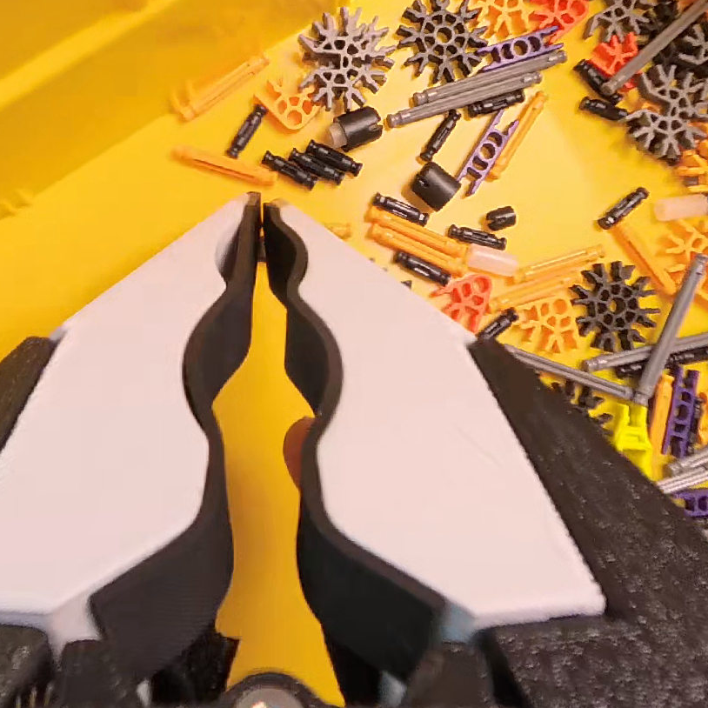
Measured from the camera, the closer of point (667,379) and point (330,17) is point (330,17).
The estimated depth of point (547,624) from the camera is 6.9 cm.
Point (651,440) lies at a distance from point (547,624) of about 13.2 cm.
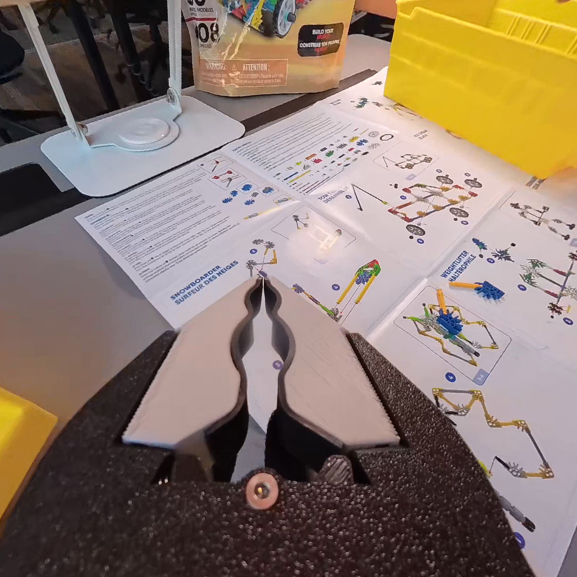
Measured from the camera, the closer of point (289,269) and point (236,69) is point (289,269).
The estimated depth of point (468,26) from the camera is 35.3 cm.
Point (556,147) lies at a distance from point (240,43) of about 40.6 cm.
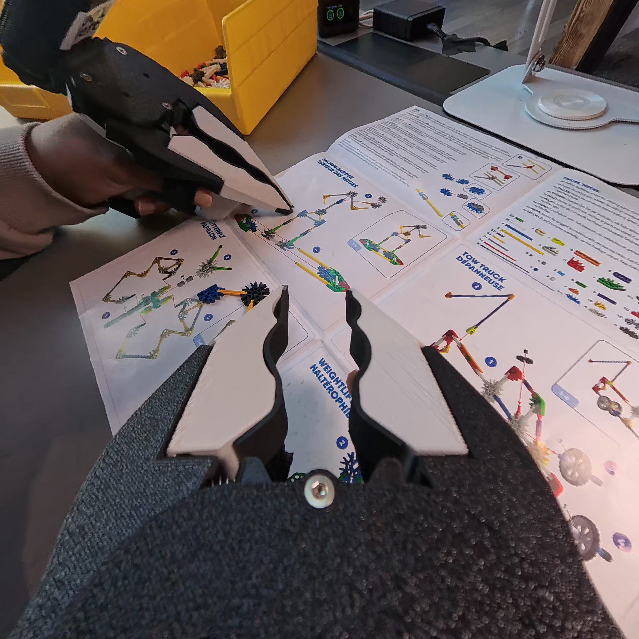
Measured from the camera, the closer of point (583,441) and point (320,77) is point (583,441).
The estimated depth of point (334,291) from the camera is 20.9 cm.
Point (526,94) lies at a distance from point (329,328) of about 38.6 cm.
